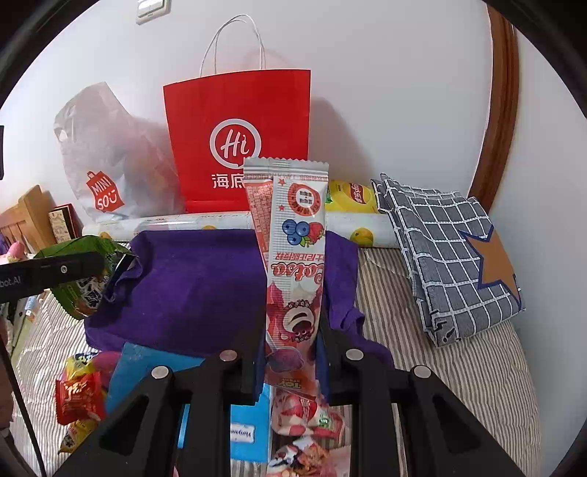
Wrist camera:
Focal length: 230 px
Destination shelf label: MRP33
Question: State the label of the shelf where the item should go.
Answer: MRP33

Question: Checking: how far is point column 352, row 137 from the folded checked cloth near column 448, row 257?
Answer: 29.8 centimeters

Question: Tell which is farther away: the folded checked cloth near column 448, row 257 or the yellow chip bag near column 352, row 196.
Answer: The yellow chip bag

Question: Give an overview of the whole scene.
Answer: A cluttered surface with a striped cover holds snack packets, a purple cloth, a blue item and a checked cushion or folded cloth. A red paper bag and a translucent plastic bag stand against a white wall at the back. Black gripper parts reach in from the edges, with a tall pink-and-white packet at the center.

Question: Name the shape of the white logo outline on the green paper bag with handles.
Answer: The paper bag is red; its logo outline is a circle.

Question: Checking: how far is point column 155, row 283 from the yellow chip bag near column 352, row 196?
Answer: 38.3 centimeters

Question: From where the camera sits, does point column 258, row 124 lie nearer than point column 261, row 345? Reply YES or NO.
Answer: NO

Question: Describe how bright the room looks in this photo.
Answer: Bright and evenly lit

